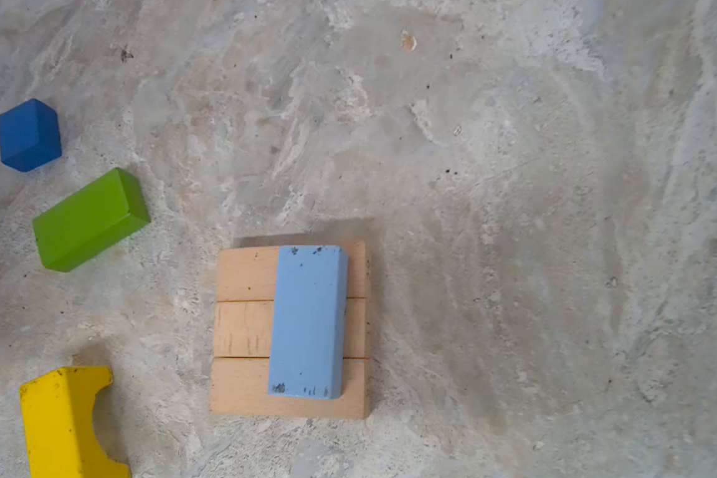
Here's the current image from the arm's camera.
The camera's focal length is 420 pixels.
I'm curious how long the green bar is.
(1) 3.8 cm (2) 2.2 cm (3) 6.4 cm (4) 1.3 cm
(3)
What's the distance to the green bar from the camera position?
(1) 34.7 cm (2) 9.8 cm (3) 22.8 cm (4) 14.9 cm
(3)
Let me know the depth of the dark-blue cube.
(1) 39.8 cm (2) 15.6 cm (3) 9.7 cm (4) 24.9 cm
(4)
